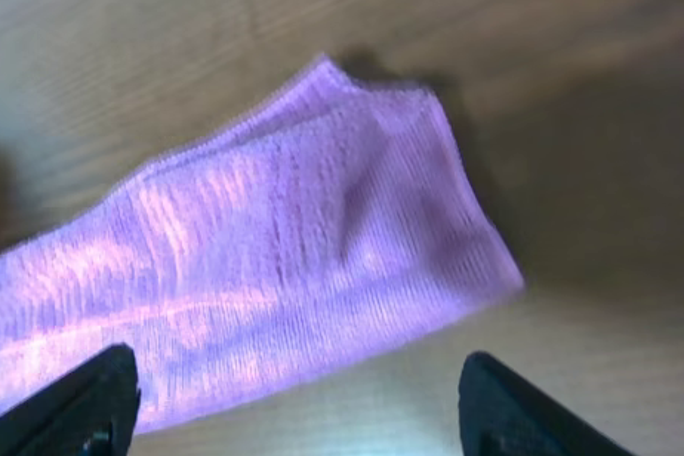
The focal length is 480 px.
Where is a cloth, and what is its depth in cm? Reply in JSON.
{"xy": [289, 247], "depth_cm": 17.9}
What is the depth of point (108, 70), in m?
0.286
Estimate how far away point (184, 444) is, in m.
0.214
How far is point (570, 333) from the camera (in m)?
0.156
